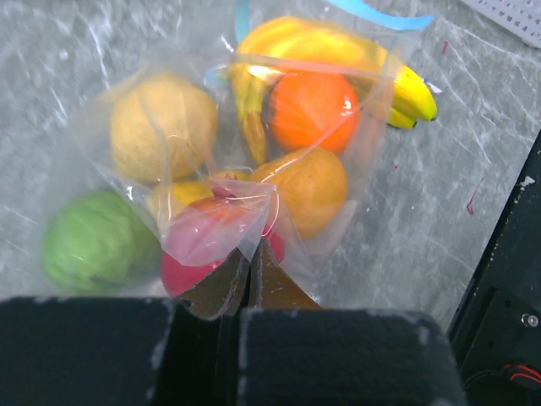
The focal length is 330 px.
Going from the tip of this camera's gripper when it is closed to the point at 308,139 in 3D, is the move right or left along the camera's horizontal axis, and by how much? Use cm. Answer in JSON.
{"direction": "right", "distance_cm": 3.5}

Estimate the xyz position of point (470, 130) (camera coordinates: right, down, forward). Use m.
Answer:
(0.203, -0.075, 0.332)

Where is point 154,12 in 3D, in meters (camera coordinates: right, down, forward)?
(-0.111, -0.186, 0.316)

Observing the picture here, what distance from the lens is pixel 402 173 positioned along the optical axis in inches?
12.46

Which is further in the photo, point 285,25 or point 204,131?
point 285,25

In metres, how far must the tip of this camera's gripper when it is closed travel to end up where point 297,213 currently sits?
0.080

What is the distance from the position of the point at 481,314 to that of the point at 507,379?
2.08 inches

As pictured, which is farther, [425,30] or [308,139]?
[425,30]

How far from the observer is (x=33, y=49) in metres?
0.297

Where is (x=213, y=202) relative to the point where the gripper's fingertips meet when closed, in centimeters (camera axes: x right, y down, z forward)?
(-2.5, -1.9, 3.4)

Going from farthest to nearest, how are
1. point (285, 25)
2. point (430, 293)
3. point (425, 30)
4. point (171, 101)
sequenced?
point (425, 30), point (430, 293), point (285, 25), point (171, 101)

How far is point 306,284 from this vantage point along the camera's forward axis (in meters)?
0.276

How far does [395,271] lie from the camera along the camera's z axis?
0.300 m

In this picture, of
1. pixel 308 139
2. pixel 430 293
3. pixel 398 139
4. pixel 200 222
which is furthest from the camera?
pixel 398 139

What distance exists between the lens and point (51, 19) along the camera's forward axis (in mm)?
303

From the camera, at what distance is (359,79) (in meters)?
0.269

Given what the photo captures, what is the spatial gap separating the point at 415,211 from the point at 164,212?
230 mm

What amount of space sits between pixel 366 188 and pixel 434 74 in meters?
0.145

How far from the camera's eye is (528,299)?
307mm

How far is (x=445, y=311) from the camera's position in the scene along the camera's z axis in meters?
0.300

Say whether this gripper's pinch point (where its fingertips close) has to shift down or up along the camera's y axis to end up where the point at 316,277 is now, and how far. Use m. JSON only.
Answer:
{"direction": "down", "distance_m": 0.045}

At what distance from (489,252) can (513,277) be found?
0.031 meters

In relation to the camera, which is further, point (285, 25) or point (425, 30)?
point (425, 30)

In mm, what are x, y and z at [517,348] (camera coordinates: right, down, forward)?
(222, 129, 293)

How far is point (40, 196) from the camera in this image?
0.912ft

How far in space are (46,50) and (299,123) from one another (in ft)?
0.810

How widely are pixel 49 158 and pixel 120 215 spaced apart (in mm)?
122
